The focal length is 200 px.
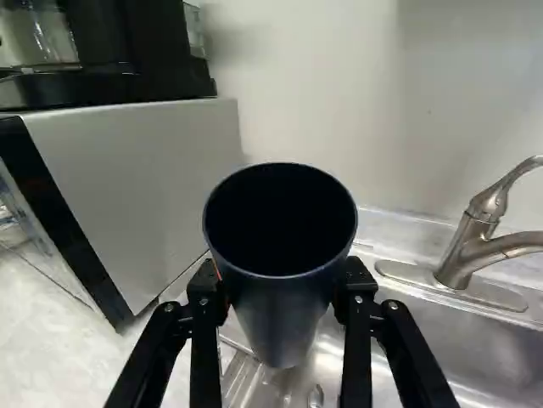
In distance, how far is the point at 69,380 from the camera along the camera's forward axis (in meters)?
0.262

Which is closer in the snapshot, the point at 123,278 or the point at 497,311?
the point at 123,278

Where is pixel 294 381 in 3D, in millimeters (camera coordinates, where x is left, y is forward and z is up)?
(-31, 416, -351)

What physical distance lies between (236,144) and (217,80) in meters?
0.185

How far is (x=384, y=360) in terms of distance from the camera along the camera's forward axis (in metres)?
0.445

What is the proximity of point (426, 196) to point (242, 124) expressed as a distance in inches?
18.57

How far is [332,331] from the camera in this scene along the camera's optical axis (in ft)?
1.574

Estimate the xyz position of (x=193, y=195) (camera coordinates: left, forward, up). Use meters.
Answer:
(0.162, 0.382, 0.032)

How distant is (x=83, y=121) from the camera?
210 millimetres

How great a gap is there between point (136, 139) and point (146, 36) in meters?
0.150

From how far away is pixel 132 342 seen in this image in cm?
31.0

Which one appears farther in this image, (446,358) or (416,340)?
(446,358)

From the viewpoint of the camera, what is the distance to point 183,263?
39.2 centimetres

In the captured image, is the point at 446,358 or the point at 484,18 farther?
the point at 446,358

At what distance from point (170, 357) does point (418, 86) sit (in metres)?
0.504

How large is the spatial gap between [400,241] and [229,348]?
1.384 feet

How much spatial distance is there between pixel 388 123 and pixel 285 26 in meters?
0.281

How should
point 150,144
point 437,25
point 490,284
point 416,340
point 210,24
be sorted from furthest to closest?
point 210,24
point 490,284
point 437,25
point 150,144
point 416,340

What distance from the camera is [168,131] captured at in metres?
0.305

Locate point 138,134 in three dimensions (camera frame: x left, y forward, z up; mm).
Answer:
(188, 267, 103)

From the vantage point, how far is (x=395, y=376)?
102 mm

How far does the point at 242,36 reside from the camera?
434 millimetres

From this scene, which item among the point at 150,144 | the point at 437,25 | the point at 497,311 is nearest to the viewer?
the point at 150,144
